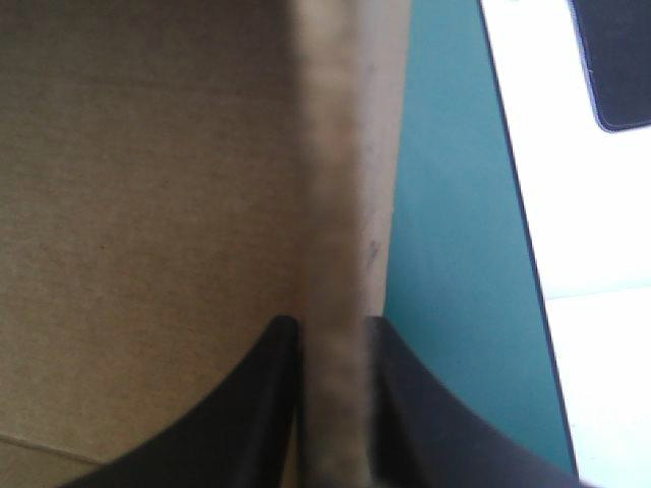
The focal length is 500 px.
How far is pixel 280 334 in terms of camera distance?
10.6cm

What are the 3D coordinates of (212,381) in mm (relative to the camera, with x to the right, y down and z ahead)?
(-35, 51, 158)

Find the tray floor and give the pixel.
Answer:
[143,203]

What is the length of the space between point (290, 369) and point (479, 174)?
0.508ft

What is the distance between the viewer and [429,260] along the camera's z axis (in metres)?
0.23

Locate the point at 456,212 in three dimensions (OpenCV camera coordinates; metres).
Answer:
(0.059, -0.003, 0.225)

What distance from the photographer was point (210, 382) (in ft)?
0.52

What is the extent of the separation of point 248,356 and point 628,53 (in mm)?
223

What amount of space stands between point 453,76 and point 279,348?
0.17 meters

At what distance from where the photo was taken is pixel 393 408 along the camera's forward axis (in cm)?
8.1

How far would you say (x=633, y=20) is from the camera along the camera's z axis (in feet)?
0.74

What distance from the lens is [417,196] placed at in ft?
0.74

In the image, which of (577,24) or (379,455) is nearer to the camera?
(379,455)

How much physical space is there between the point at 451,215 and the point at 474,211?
0.034ft

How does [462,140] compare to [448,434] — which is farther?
[462,140]

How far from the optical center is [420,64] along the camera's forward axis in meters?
0.23

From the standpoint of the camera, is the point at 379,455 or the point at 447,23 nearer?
the point at 379,455

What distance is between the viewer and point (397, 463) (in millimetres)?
75
